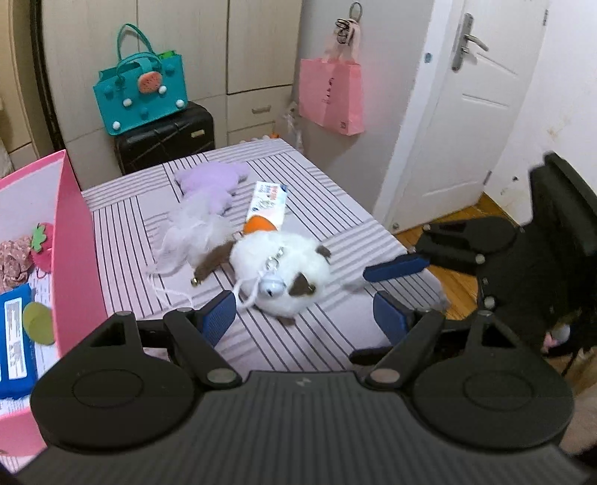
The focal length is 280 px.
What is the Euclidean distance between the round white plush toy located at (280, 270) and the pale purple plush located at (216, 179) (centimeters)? 18.1 cm
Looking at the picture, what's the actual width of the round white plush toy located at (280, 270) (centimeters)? 8.4 cm
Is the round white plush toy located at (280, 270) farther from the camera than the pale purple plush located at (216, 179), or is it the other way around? the pale purple plush
